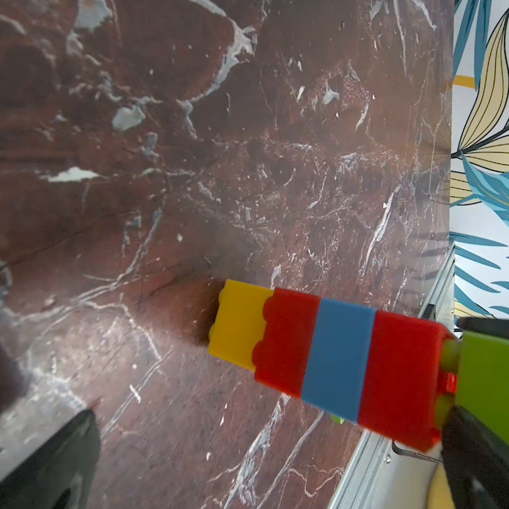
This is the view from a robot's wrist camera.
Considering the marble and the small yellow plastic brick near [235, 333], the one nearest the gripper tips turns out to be the small yellow plastic brick.
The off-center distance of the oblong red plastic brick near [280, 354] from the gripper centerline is four millimetres to the right.
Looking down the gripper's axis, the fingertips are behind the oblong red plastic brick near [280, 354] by thirty-seven millimetres.
